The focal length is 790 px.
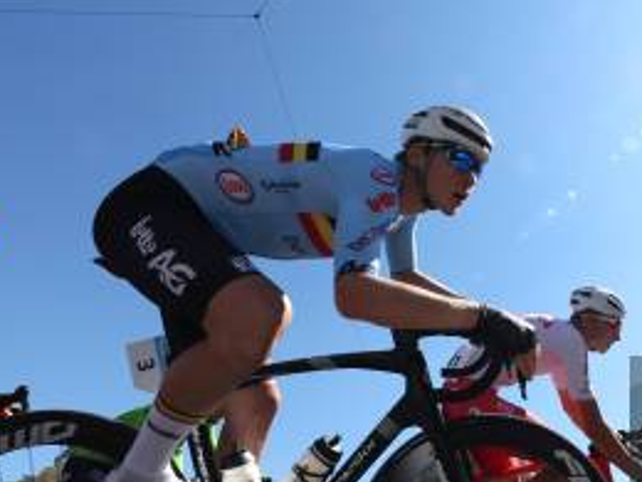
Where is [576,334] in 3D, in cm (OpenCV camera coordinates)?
(151, 56, 451)

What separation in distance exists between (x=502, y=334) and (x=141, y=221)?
123 centimetres

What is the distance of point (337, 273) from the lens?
2.45m

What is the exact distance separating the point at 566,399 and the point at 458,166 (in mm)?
2201

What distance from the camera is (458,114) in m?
2.98

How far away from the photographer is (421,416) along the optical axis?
2610 mm

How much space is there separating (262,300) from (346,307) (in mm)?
257

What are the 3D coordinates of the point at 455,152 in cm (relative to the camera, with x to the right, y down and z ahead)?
(50, -33, 292)

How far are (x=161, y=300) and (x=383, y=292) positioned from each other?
0.73 metres

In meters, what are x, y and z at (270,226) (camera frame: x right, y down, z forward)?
(-0.16, -0.05, 2.81)

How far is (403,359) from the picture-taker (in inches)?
106

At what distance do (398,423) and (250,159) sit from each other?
1.02 meters

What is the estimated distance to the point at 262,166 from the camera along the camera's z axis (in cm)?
278

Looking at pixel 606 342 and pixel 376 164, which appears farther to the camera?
pixel 606 342

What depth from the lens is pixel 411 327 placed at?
242 cm

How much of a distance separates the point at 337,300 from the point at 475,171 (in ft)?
2.79

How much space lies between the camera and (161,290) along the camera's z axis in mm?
2650

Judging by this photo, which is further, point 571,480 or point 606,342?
point 606,342

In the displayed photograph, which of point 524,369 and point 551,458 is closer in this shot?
point 551,458

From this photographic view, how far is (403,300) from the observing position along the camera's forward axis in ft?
7.84

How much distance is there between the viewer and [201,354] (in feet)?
8.22

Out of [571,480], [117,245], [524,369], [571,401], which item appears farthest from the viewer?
[571,401]

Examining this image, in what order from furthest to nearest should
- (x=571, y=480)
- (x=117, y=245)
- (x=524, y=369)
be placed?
(x=524, y=369) > (x=117, y=245) > (x=571, y=480)
